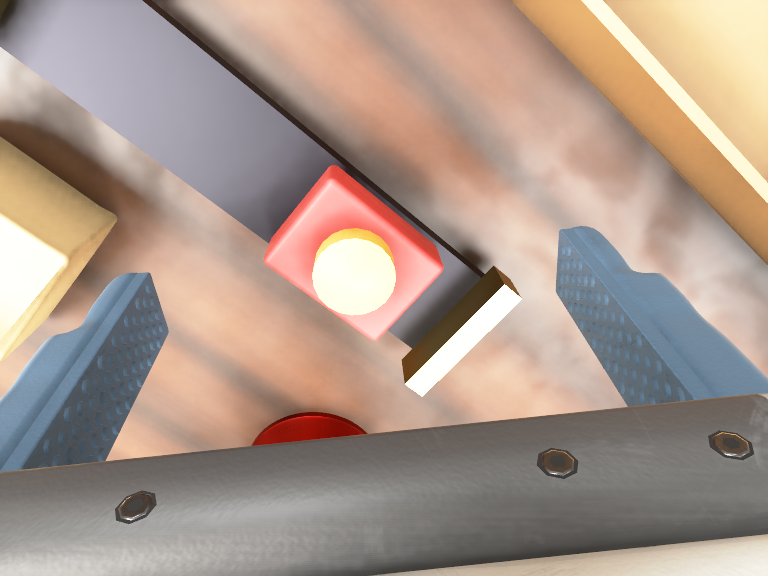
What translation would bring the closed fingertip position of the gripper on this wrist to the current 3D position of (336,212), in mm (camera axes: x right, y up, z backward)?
(-7, 20, -6)

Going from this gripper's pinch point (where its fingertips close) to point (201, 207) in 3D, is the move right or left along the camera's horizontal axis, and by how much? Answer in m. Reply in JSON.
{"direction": "left", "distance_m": 0.055}

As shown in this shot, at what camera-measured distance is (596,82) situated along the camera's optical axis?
180mm

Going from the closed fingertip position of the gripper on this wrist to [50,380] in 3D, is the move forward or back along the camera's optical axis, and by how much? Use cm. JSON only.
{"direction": "back", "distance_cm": 4.7}

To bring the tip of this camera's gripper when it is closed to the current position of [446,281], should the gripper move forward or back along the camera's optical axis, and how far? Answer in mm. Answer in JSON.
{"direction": "forward", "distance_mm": 38}

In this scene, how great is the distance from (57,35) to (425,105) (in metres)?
0.109

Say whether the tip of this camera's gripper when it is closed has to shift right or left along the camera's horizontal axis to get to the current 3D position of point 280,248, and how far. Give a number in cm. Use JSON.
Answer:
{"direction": "left", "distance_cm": 2.4}

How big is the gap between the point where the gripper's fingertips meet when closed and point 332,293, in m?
0.009

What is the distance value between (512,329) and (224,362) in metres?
0.110

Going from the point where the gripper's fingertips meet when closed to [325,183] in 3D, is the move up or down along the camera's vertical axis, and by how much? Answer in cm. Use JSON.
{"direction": "up", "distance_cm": 2.8}

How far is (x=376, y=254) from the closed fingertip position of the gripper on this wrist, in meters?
0.009

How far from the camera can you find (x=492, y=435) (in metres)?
0.075

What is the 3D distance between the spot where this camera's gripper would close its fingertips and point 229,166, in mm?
58

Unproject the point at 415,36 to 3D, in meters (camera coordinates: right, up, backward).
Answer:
(0.010, 0.077, -0.179)

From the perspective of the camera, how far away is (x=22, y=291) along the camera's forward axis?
0.157 m

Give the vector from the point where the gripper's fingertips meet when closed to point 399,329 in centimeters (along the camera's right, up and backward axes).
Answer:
(1.3, -1.7, -4.5)

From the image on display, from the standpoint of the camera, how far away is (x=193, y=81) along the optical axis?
0.565 feet

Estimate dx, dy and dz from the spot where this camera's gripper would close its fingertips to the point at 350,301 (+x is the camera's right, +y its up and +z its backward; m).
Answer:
(-0.002, -0.006, -0.004)

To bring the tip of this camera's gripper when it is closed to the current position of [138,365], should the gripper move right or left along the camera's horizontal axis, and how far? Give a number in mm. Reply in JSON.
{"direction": "left", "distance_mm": 53}

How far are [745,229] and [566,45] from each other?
86 millimetres
